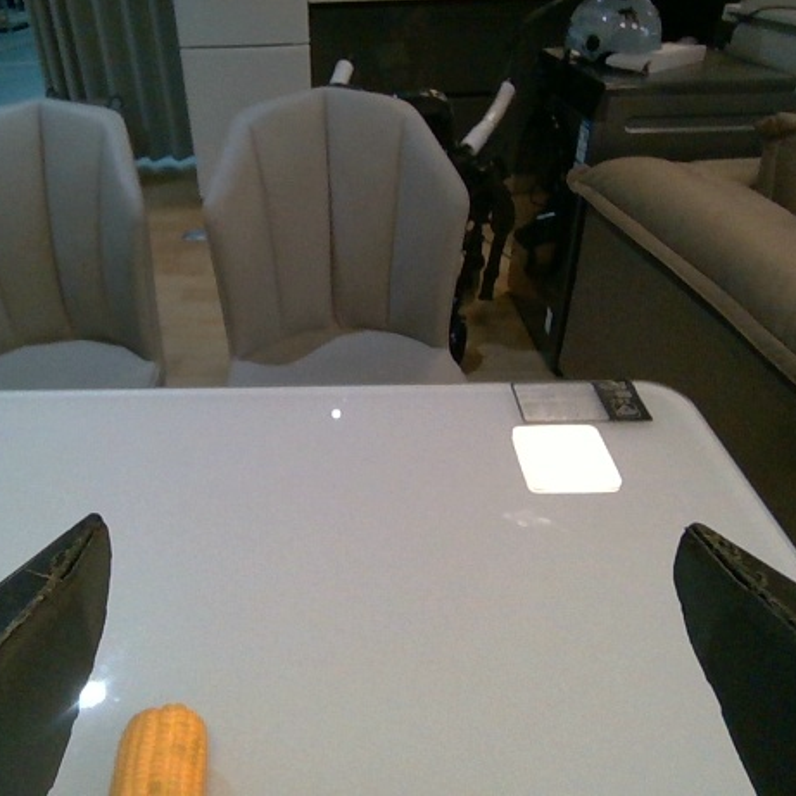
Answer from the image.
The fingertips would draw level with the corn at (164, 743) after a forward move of 15 cm.
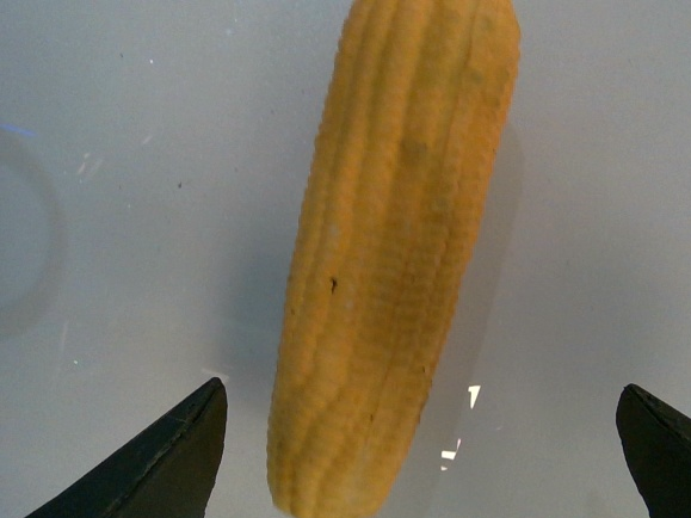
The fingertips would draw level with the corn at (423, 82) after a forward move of 4 cm.
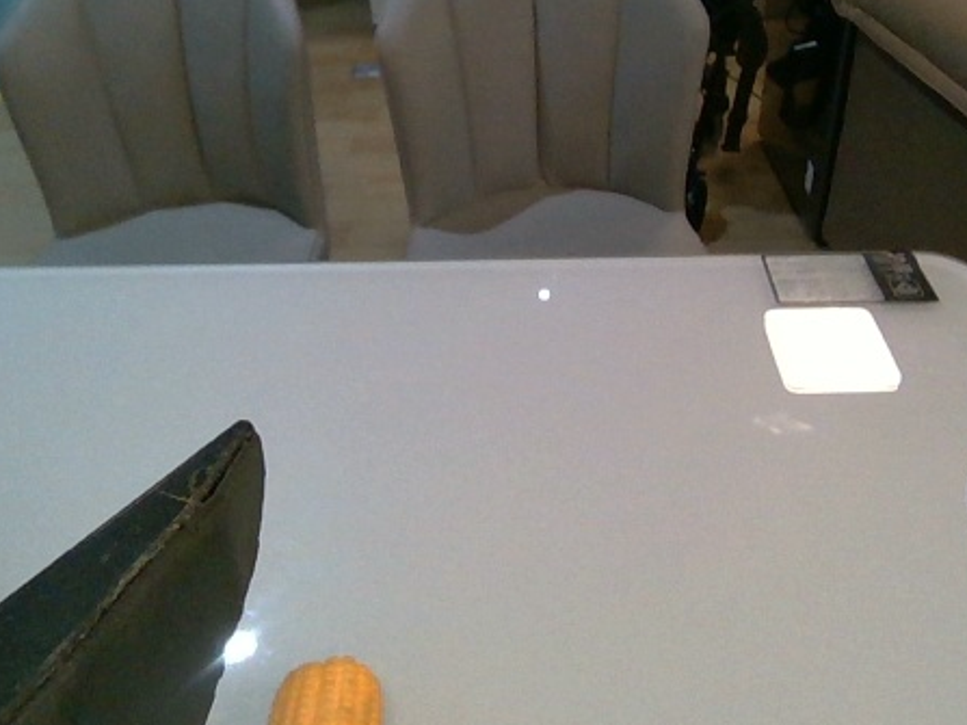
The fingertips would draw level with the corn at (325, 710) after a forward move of 15 cm.
